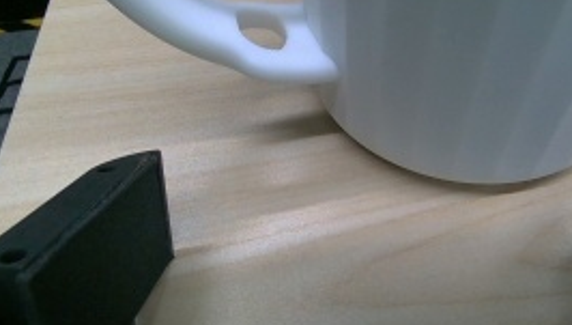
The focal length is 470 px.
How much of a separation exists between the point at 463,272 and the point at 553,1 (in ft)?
0.196

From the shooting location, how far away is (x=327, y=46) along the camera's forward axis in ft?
0.340

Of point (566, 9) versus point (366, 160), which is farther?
point (366, 160)

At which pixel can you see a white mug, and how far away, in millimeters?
[491, 20], 73 millimeters

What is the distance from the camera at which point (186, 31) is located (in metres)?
0.095

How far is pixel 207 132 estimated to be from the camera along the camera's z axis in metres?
0.133

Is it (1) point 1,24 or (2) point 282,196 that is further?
(1) point 1,24

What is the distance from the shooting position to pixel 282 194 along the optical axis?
118 mm

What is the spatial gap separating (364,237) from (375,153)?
22 mm

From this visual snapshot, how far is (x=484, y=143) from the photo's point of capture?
0.095 metres

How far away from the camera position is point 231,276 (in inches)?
4.20

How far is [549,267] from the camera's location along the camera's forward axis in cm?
9.8

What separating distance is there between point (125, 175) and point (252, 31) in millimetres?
83

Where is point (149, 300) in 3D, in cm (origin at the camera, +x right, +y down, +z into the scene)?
(-2.9, 3.0, 10.6)

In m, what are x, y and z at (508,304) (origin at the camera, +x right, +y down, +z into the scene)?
(0.047, 0.030, 0.095)

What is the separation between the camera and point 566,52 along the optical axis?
7.5cm

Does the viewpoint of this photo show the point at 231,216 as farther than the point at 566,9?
Yes

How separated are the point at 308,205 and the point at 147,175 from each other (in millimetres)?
43
